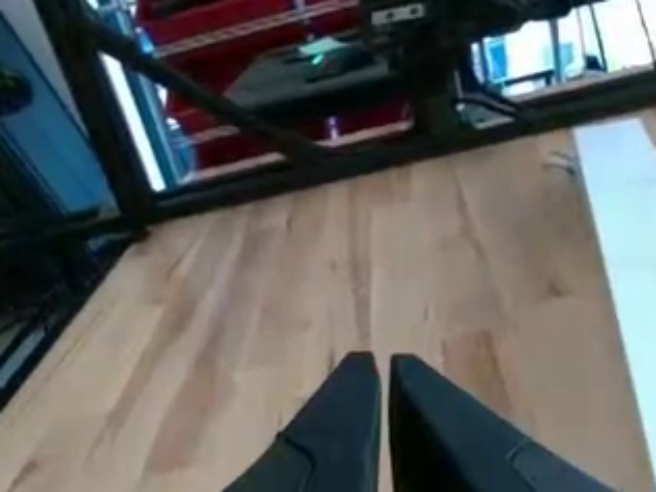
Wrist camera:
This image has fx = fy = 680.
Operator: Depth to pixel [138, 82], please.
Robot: 790 mm
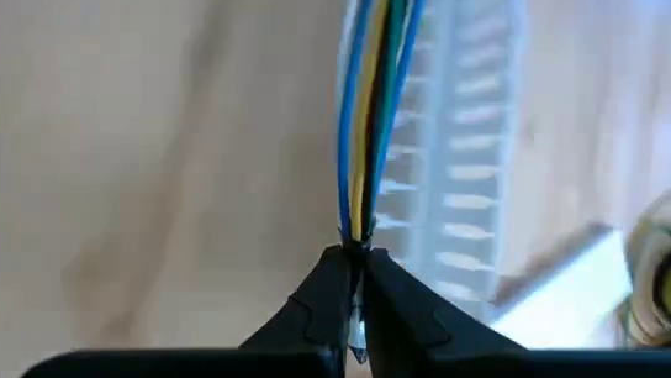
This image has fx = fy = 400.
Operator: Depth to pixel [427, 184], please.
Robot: 215 mm
